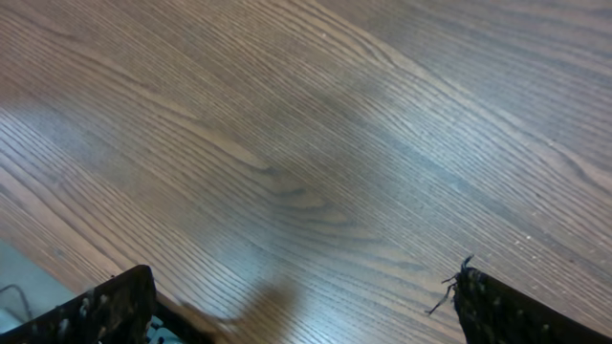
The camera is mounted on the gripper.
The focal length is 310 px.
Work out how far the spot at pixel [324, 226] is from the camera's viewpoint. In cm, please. approximately 31.7 cm
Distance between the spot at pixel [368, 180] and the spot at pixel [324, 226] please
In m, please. approximately 0.065 m
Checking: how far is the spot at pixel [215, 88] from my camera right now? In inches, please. approximately 12.7 in
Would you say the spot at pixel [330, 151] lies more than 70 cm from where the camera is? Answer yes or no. no
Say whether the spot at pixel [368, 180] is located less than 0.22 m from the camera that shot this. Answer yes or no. no
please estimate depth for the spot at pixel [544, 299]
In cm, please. approximately 28.9 cm
